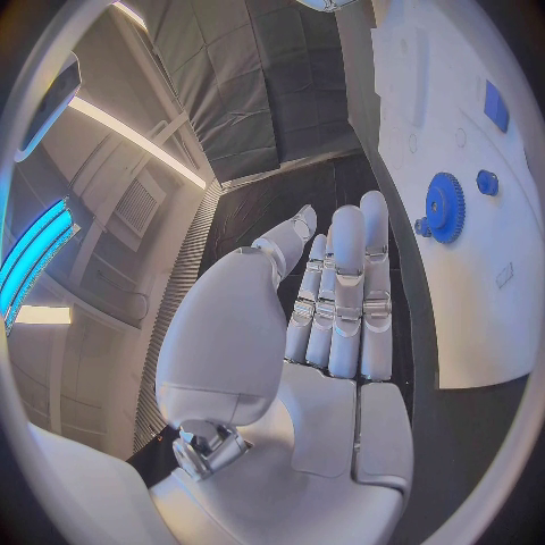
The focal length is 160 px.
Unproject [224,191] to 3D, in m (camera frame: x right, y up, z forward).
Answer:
(-0.552, 0.712, 1.530)

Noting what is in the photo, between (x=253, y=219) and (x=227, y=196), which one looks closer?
(x=253, y=219)

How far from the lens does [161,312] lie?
114.3cm

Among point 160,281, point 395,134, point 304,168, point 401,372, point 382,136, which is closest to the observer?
point 395,134

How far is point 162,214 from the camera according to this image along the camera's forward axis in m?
1.776

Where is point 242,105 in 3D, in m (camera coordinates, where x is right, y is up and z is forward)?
(-0.225, 0.923, 0.806)

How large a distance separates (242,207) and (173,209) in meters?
1.346

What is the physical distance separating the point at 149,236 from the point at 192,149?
1608 mm

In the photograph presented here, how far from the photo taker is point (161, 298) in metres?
1.211

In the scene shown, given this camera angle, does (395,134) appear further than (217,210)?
No

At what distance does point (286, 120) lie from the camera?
88.3cm

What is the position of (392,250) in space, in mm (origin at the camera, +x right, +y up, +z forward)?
(586, 94, 644)

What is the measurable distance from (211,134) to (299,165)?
753mm

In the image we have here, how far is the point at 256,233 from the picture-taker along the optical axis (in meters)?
1.027

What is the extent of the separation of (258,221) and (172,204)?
171.1cm

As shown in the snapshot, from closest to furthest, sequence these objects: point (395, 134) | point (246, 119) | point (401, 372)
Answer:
point (395, 134)
point (401, 372)
point (246, 119)

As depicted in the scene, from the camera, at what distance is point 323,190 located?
92.4 centimetres

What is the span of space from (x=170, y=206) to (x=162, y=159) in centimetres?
81.8

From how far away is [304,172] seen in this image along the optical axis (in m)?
1.073

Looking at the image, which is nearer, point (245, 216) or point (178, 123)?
point (245, 216)

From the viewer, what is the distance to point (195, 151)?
7.426 feet

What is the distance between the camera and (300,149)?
1.047 metres

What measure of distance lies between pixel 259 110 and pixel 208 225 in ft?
3.038
